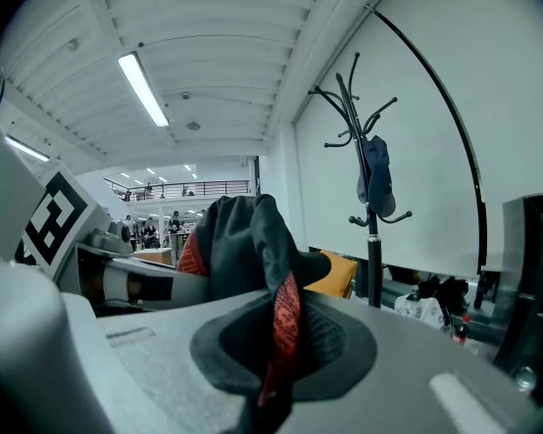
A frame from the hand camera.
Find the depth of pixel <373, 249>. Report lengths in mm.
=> 433 millimeters
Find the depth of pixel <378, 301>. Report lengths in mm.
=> 407 millimeters
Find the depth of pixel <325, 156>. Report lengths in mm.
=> 1341 millimeters
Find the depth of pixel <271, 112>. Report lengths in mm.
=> 2211 millimeters
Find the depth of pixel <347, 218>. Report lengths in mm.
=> 1106 millimeters
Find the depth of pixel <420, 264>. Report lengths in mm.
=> 504 millimeters
